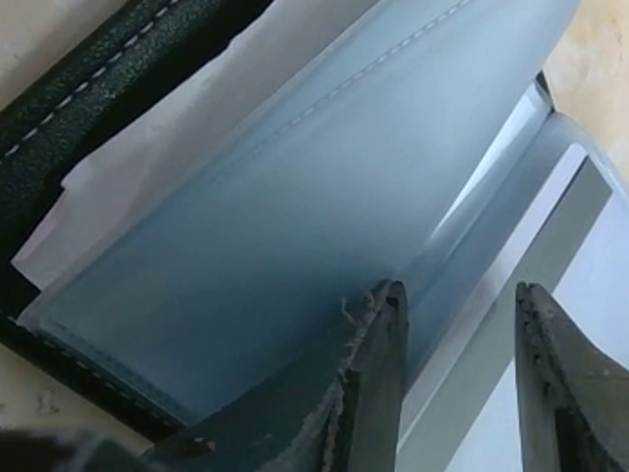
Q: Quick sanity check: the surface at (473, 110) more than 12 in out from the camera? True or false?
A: False
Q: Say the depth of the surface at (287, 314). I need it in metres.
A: 0.134
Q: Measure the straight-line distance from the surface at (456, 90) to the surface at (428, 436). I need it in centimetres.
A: 6.6
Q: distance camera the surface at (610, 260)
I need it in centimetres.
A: 17.1
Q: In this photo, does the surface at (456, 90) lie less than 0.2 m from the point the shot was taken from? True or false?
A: True
